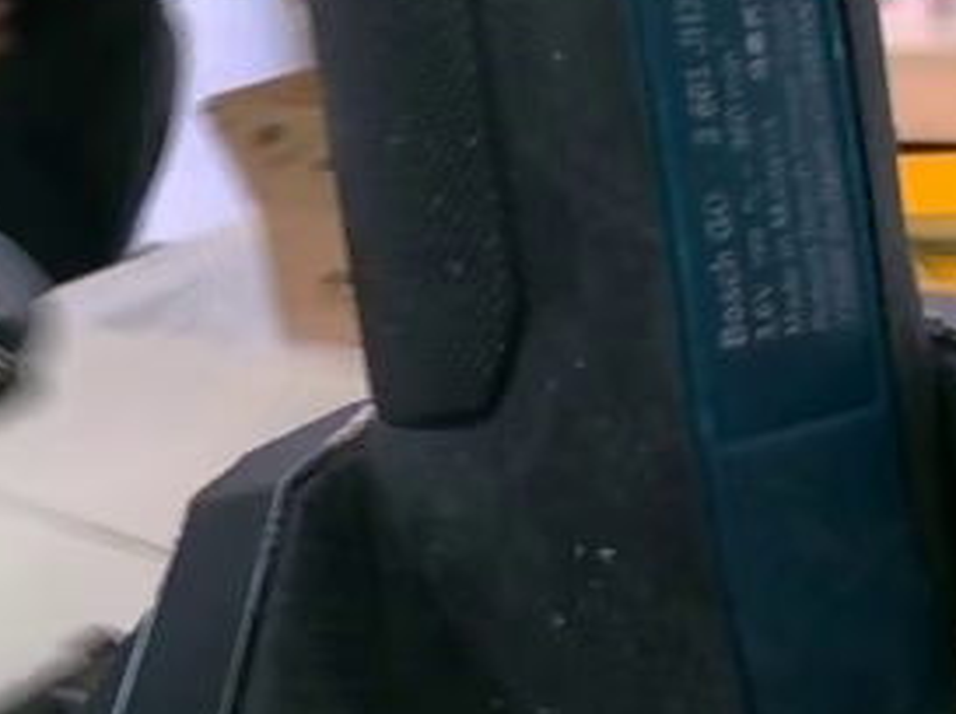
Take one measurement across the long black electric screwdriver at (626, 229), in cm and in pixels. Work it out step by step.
Real size ≈ 3.1 cm
Edge pixels: (356, 266), (894, 193)
Size in pixels = √((894 - 356)² + (266 - 193)²) = 543 px
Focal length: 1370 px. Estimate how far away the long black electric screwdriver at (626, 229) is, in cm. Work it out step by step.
Distance = focal length · real size / size in pixels = 1370 · 3.1 / 543 = 7.8 cm
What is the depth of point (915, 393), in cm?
7.8
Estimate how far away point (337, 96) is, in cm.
7.9
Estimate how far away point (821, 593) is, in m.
0.07
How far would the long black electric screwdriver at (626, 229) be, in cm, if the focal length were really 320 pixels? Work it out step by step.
Distance = focal length · real size / size in pixels = 320 · 3.1 / 543 = 1.8 cm
